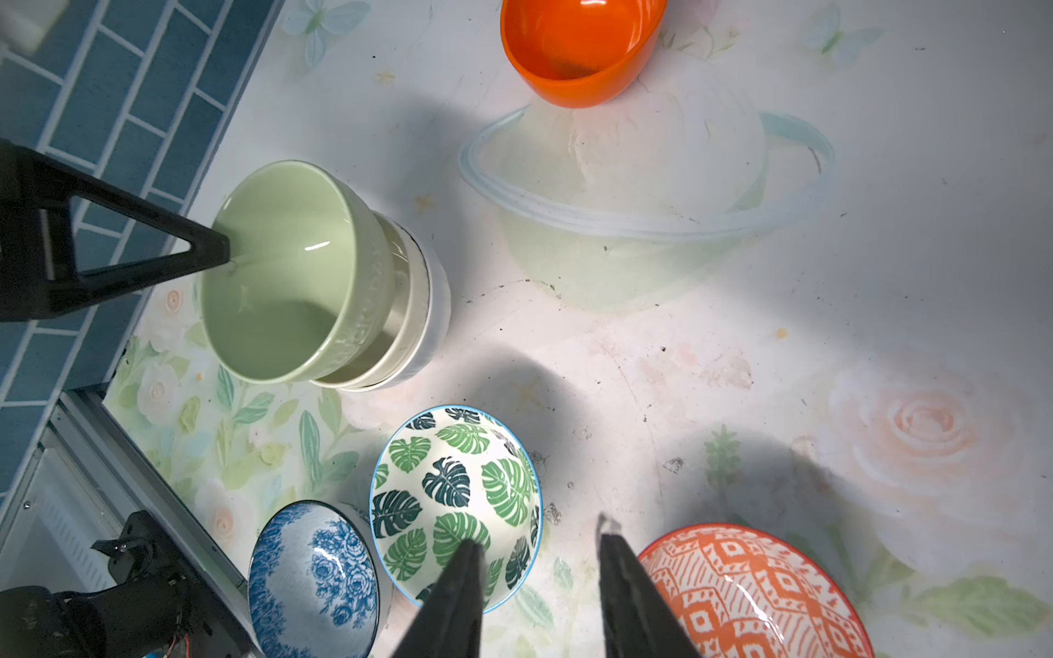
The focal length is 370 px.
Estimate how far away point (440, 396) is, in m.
0.306
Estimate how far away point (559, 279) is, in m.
0.287
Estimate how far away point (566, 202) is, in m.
0.291
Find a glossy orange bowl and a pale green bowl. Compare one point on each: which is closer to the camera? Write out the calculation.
Glossy orange bowl: at (579, 46), depth: about 29.2 cm
Pale green bowl: at (298, 300), depth: about 23.5 cm
Depths: 23.5 < 29.2
Answer: pale green bowl
